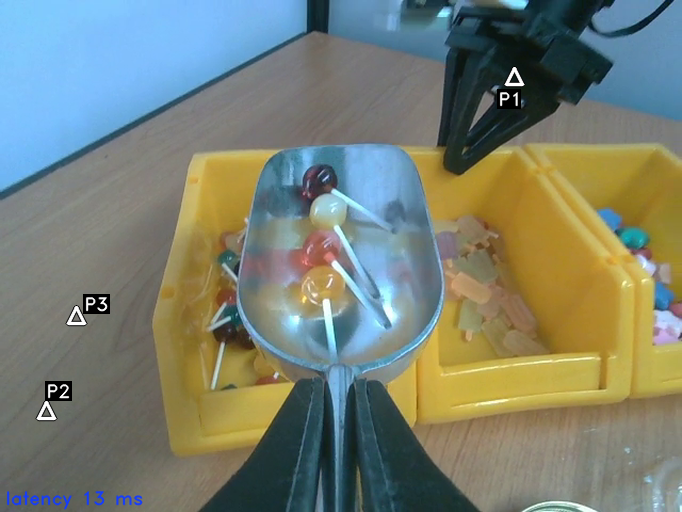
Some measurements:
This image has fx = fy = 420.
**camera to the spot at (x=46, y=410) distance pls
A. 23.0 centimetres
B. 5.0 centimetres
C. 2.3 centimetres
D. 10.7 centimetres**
A

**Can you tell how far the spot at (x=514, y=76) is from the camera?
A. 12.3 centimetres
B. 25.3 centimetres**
B

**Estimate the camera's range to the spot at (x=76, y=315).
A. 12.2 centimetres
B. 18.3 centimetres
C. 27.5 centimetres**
C

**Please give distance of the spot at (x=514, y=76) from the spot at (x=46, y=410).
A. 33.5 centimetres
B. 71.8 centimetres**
A

